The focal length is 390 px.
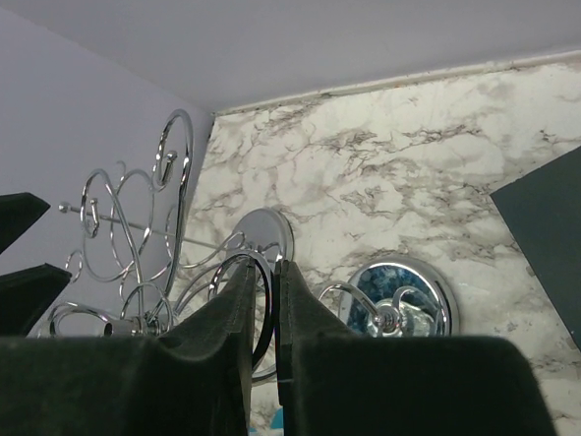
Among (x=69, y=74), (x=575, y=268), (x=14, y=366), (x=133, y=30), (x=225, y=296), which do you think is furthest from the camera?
(x=69, y=74)

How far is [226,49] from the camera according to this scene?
0.615 meters

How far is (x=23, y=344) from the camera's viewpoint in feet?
0.109

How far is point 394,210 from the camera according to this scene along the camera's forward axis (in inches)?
19.76

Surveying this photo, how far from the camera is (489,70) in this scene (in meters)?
0.464

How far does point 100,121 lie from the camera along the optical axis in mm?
749

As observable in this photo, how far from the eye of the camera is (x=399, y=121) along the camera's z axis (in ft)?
1.744

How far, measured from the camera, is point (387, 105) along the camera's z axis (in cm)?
55.3

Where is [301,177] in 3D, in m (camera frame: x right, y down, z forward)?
(0.018, -0.066, 0.634)

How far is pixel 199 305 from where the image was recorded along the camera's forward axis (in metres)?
0.732

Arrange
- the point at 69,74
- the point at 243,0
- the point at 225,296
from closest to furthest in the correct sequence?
the point at 225,296, the point at 243,0, the point at 69,74

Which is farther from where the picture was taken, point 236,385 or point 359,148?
point 359,148

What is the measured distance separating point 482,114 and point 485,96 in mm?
23

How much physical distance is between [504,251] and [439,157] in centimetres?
13.9

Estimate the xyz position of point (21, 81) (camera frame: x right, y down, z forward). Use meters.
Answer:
(-0.466, -0.236, 0.655)

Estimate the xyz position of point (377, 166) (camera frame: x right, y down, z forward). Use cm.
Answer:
(12.1, -7.1, 53.6)

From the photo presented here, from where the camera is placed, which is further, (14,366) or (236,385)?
(236,385)

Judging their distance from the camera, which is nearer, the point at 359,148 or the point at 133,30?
the point at 359,148

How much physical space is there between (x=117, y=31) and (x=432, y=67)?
50.9 centimetres

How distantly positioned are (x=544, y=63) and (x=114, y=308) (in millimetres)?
834

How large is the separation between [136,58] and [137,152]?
0.607ft

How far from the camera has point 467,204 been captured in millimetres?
440

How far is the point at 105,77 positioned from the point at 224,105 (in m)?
0.242
